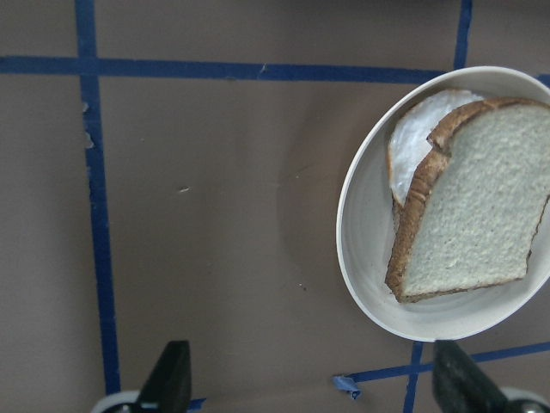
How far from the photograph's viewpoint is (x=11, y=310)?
0.803ft

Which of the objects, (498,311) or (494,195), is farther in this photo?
(498,311)

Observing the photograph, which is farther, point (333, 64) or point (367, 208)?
point (367, 208)

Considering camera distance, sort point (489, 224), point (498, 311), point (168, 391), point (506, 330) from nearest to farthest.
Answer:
point (168, 391) < point (489, 224) < point (498, 311) < point (506, 330)

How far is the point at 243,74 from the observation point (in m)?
0.242

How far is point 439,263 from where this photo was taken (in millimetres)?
272

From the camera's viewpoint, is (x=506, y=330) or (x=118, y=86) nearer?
(x=118, y=86)

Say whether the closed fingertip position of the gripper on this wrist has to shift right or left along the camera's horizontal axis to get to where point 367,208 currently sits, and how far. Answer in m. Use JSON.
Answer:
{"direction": "right", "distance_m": 0.051}

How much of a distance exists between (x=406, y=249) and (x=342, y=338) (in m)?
0.098

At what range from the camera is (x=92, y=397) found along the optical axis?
0.273 meters

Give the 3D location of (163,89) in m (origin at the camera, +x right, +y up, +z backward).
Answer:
(-0.066, 0.070, -0.233)

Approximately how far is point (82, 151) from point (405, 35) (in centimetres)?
21.5

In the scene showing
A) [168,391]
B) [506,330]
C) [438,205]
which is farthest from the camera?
[506,330]

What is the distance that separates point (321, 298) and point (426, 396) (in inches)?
5.89

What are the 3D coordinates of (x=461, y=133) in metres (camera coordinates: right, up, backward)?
(0.107, 0.043, -0.232)

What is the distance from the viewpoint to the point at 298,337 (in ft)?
0.991

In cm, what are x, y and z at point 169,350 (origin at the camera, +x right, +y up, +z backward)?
(-3.7, -4.9, -13.7)

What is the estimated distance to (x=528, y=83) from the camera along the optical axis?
263 millimetres

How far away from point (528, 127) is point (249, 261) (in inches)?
7.75

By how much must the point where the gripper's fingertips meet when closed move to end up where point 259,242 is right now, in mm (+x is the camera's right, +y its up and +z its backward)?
(-24, 34, -113)

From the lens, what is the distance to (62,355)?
260mm

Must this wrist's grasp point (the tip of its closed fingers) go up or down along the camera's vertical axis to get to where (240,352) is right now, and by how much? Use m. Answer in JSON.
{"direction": "down", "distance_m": 0.048}

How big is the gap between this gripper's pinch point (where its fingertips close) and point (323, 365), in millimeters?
170

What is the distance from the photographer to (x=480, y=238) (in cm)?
27.3

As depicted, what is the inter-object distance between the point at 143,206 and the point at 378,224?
161 mm

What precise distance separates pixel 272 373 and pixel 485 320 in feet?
0.565

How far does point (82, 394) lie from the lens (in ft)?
0.889
